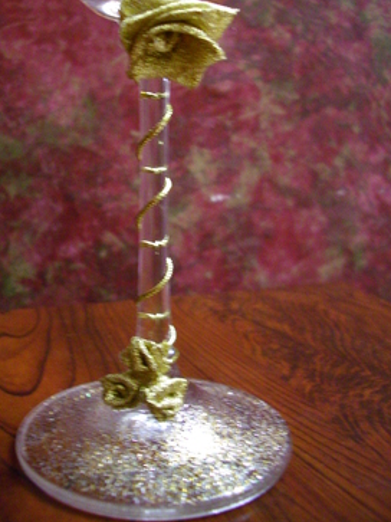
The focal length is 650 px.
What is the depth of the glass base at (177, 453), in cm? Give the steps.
Edges: (15, 453), (291, 448)
Actual size ~ 7.8 cm
Size in pixels = sqrt((291 - 15)**2 + (453 - 448)**2) = 276 px
Distance from the camera = focal length * actual size / size in pixels = 650 * 7.8 / 276 = 18.4 cm
